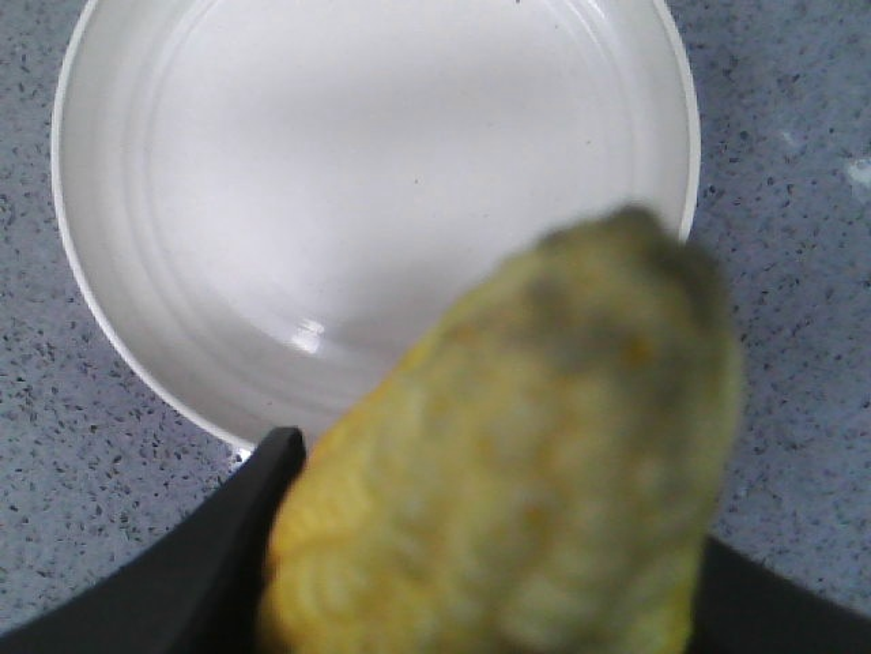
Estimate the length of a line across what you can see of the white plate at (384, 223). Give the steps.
Actual size ~ 18.8 cm
Opposite edges: (60, 223), (689, 223)
Apparent size = 689 - 60 = 629 px
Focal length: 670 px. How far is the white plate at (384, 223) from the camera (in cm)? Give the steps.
Distance = focal length * actual size / apparent size = 670 * 18.8 / 629 = 20.0 cm
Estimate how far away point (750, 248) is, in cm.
22.5
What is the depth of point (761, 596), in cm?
7.0
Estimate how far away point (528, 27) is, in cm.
21.9
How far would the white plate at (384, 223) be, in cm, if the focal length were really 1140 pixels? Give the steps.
Distance = focal length * actual size / apparent size = 1140 * 18.8 / 629 = 34.1 cm
